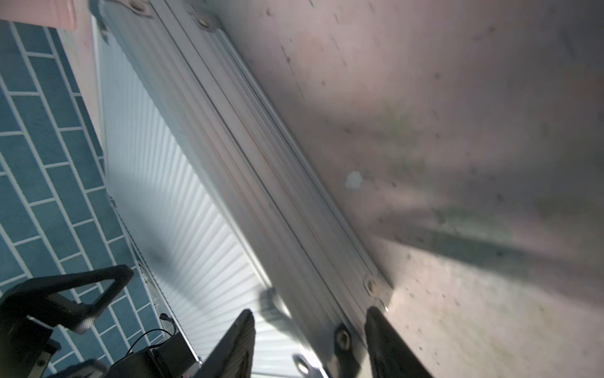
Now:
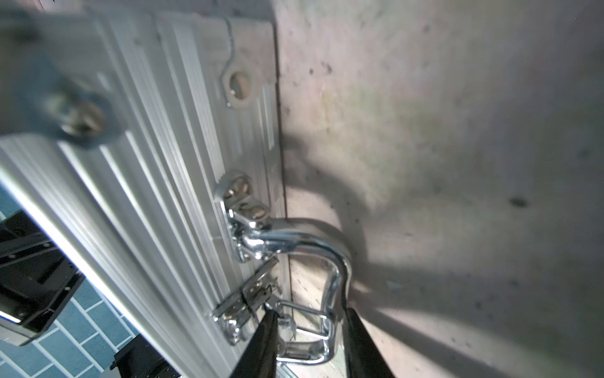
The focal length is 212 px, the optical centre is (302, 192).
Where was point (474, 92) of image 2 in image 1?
[532, 359]
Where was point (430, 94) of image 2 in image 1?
[512, 348]
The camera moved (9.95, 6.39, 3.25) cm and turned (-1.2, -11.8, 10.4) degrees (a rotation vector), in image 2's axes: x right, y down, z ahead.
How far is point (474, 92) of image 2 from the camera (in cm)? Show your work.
In image 1: (532, 359)
Lens distortion: small, but non-square pixels can throw off triangulation
Depth by eye ≈ 3.9 cm
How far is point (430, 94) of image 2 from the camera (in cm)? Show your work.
In image 1: (512, 348)
Lens distortion: small, but non-square pixels can throw off triangulation
Depth by eye ≈ 4.3 cm
